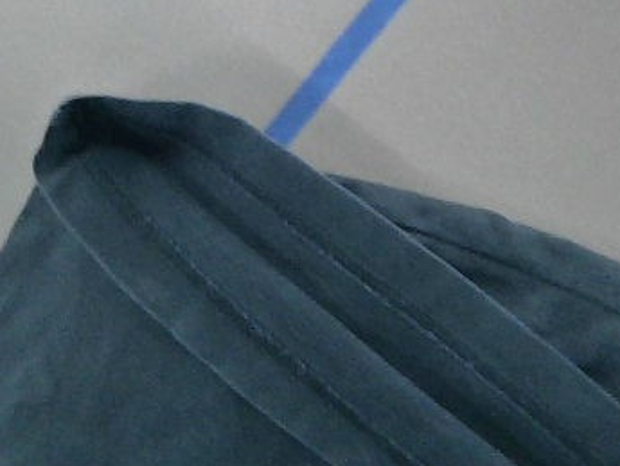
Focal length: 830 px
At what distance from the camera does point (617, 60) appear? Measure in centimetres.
26.2 centimetres
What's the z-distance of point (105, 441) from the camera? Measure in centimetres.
28.8 centimetres
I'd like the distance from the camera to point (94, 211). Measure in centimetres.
28.3 centimetres
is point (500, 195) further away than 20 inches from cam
no
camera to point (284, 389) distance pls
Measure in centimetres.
27.4 centimetres
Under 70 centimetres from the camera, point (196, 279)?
yes
